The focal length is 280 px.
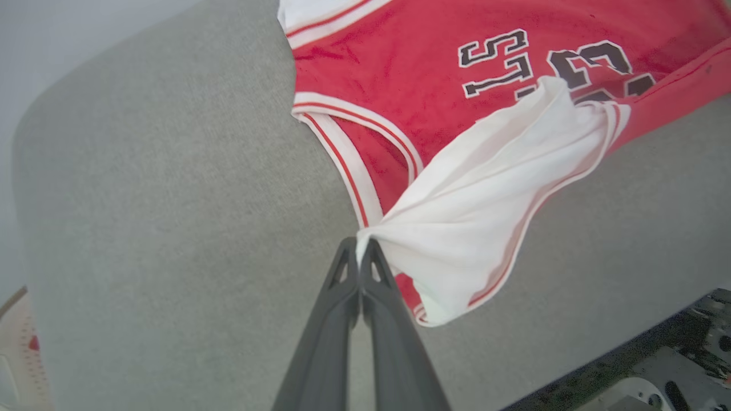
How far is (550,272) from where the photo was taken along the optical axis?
0.228m

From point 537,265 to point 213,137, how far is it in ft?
1.045

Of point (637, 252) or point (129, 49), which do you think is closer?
point (637, 252)

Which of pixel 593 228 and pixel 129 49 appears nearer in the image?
pixel 593 228

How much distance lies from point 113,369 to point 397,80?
0.367 metres

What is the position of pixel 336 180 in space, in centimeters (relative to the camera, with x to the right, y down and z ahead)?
(-2.4, -1.6, 25.2)

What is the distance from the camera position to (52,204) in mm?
295

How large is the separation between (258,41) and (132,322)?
11.95 inches

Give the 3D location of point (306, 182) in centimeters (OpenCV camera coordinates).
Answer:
(-5.2, -1.4, 25.5)

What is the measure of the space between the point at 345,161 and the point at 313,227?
6.5 centimetres

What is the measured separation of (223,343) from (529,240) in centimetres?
27.1

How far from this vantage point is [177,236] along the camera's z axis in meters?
0.259

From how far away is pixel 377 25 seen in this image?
0.271 m

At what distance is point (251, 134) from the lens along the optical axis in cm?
27.3

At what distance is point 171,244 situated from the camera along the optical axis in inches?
10.14

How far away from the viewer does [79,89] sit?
330 mm

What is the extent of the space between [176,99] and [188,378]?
0.273m

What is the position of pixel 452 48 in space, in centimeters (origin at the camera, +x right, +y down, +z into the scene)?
(8.3, -14.1, 25.9)

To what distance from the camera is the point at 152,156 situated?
0.284 meters

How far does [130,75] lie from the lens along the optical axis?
1.045 feet
